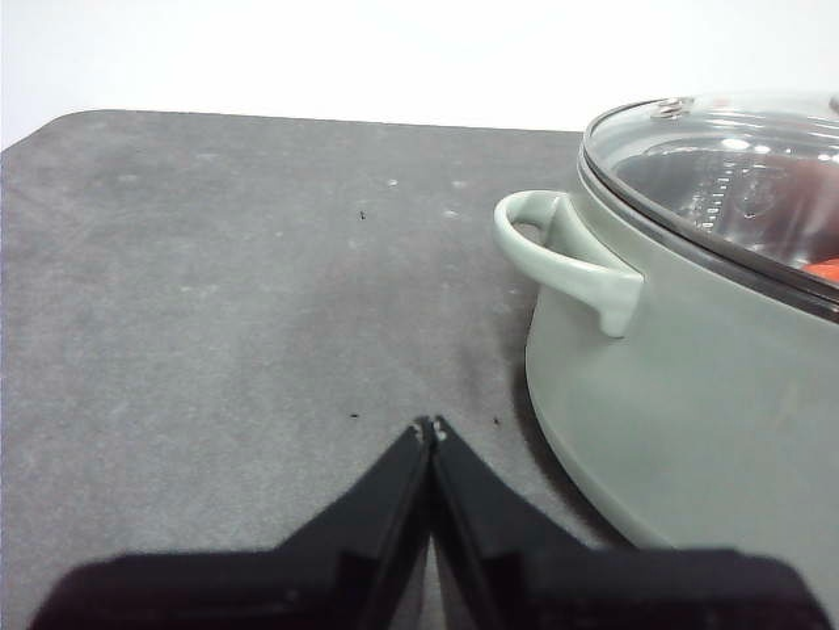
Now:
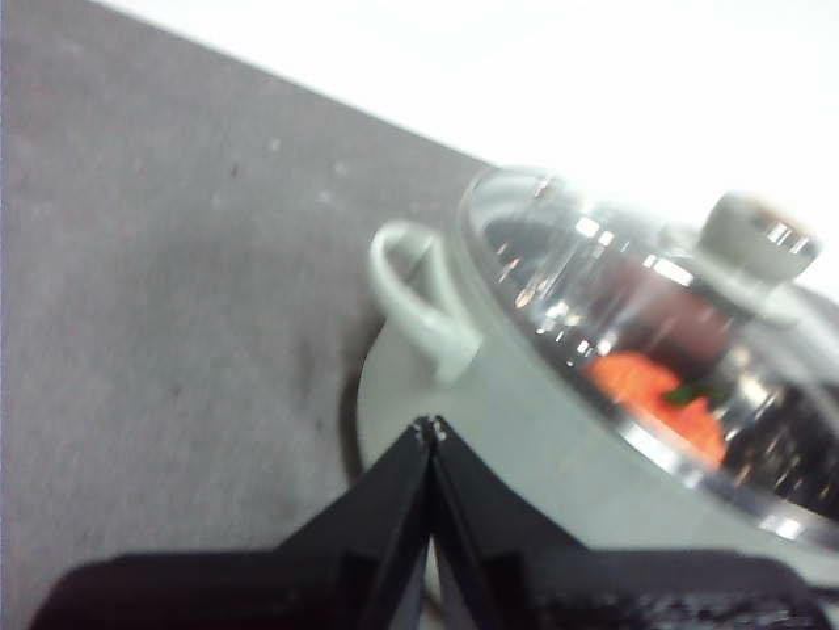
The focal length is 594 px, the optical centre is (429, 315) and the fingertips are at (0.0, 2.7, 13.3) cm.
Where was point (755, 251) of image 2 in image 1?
out of view
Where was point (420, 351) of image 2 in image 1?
[574, 303]
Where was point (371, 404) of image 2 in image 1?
[542, 386]
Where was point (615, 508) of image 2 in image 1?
out of view
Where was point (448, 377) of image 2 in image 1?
[617, 324]
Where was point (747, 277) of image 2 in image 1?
out of view
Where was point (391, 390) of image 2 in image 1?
[559, 363]
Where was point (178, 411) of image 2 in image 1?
[360, 434]
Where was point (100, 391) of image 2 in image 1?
[287, 431]
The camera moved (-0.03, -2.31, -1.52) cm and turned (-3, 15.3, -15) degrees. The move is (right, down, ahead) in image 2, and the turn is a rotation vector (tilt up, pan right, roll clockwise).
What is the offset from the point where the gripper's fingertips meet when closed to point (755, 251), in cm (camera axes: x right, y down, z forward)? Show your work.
Match in image 1: out of view, so can't triangulate
Estimated depth: about 24.7 cm
Right of the camera = (x - centre x) * depth / focal length = (755 - 429) * 24.7 / 594 = 13.6 cm
Down from the camera = (y - centre y) * depth / focal length = (251 - 315) * 24.7 / 594 = -2.7 cm
Offset = (right, down, depth) - fingertips = (13.6, -2.7, 24.7) - (0.0, 2.7, 13.3) = (13.6, -5.4, 11.4) cm
Between the fingers? no
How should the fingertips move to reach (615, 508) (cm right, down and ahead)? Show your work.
Match in image 1: out of view, so can't triangulate
Estimated depth: about 20.3 cm
Right of the camera = (x - centre x) * depth / focal length = (615 - 429) * 20.3 / 594 = 6.4 cm
Down from the camera = (y - centre y) * depth / focal length = (508 - 315) * 20.3 / 594 = 6.6 cm
Offset = (right, down, depth) - fingertips = (6.4, 6.6, 20.3) - (0.0, 2.7, 13.3) = (6.4, 3.9, 7.0) cm
Between the fingers? no
